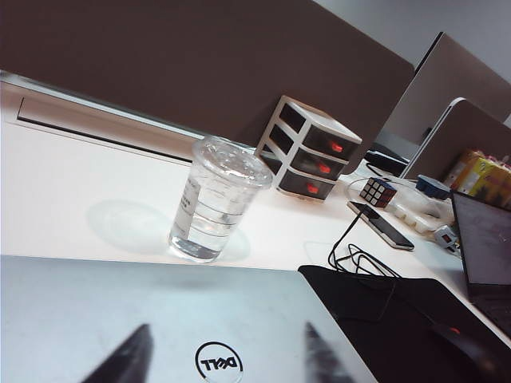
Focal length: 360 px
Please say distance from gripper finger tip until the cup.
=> 270 mm
